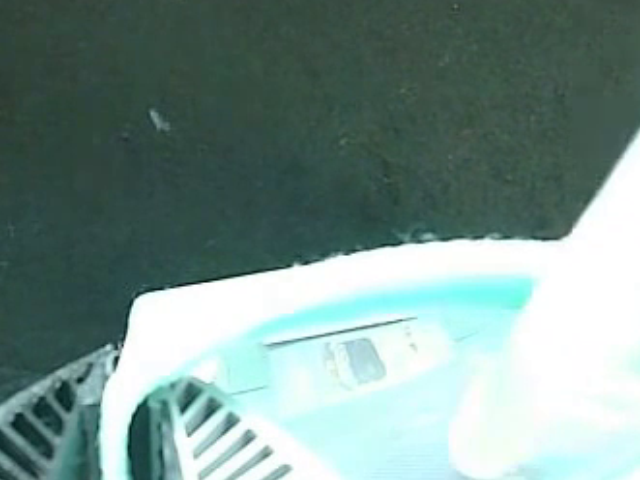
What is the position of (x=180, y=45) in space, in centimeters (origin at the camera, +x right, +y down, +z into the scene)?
(-4.7, -6.7, 29.6)

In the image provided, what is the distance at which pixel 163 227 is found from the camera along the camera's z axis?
289 mm

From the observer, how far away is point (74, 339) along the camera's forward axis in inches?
11.07

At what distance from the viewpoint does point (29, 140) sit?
28.5cm

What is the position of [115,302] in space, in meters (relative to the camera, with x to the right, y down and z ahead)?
(-0.068, 0.021, 0.284)

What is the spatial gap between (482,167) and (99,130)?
0.129 m

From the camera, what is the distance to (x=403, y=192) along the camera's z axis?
0.982ft

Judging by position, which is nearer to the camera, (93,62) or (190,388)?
(190,388)

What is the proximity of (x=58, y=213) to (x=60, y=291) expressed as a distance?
0.026 meters

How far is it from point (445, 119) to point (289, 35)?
60mm

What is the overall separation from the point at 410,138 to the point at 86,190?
0.111m

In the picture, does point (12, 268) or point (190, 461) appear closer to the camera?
point (190, 461)

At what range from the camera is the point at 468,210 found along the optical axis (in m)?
0.301

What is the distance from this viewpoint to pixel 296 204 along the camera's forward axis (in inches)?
11.61

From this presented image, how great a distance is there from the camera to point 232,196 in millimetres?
293

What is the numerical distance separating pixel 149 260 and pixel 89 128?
4.9cm

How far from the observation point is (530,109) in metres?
0.308

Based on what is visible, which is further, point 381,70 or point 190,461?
point 381,70

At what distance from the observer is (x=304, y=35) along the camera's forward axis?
0.989 feet

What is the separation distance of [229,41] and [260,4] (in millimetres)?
17

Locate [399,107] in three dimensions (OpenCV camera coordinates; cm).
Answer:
(2.6, -4.5, 30.2)
